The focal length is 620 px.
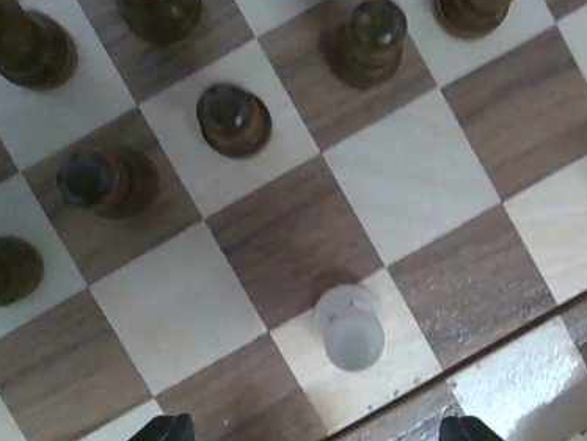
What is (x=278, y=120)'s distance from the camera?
0.457 ft

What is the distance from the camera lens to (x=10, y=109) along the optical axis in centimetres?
14.0

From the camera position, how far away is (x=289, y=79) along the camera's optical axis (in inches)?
5.47

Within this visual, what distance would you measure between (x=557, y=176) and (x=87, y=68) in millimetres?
110

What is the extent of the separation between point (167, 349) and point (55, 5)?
81 mm

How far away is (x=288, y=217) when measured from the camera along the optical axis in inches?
5.51

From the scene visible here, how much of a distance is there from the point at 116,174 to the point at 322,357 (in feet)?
0.202

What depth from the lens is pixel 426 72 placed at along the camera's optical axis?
0.455 feet

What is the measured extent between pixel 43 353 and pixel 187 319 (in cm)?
3.4

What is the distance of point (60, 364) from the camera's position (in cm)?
14.2

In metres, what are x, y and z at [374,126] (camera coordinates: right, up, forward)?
(0.018, 0.021, 0.139)

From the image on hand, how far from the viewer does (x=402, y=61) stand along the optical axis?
0.139m

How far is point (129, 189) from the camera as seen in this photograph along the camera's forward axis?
5.00 inches

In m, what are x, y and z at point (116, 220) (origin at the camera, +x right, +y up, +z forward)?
(-0.040, 0.000, 0.140)

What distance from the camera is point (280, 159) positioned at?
14.0cm

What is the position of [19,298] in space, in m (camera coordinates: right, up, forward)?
(-0.061, -0.018, 0.139)

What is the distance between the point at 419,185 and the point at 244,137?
44 millimetres

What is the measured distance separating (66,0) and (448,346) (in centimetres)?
11.7
